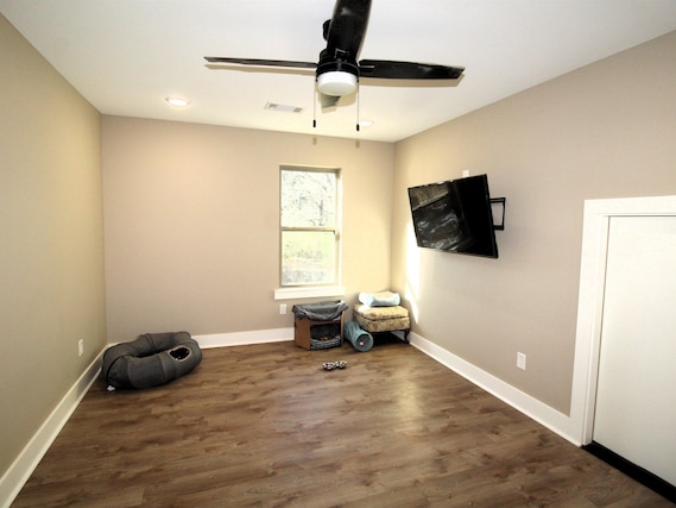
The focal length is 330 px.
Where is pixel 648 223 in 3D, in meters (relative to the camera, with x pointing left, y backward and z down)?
(-1.84, -2.06, -0.18)

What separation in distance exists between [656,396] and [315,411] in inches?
86.5

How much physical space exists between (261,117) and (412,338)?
3.12 meters

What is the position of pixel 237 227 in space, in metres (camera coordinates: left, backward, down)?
(1.21, -3.91, -0.31)

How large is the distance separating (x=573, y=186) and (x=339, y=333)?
2.78m

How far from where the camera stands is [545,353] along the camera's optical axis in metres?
2.61

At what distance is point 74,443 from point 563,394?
3.42m

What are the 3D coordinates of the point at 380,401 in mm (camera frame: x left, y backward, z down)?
(-356, -2857, 1251)

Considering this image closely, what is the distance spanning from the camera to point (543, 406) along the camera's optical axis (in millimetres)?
2620

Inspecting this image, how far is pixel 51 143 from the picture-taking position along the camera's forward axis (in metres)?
2.24

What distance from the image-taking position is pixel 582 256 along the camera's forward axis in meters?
2.34

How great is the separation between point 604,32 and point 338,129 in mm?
2424

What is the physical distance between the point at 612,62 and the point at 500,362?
232cm

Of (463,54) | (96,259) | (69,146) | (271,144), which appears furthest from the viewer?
(271,144)

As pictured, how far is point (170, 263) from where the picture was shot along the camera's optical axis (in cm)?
368

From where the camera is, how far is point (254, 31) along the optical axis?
190 centimetres

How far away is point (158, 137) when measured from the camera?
353 cm

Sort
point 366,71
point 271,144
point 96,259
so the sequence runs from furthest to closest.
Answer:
1. point 271,144
2. point 96,259
3. point 366,71

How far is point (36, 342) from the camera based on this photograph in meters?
2.02

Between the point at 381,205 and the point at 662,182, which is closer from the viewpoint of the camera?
the point at 662,182

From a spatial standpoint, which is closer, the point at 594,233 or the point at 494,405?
the point at 594,233

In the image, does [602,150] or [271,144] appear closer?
[602,150]

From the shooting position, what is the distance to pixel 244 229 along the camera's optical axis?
3945 mm
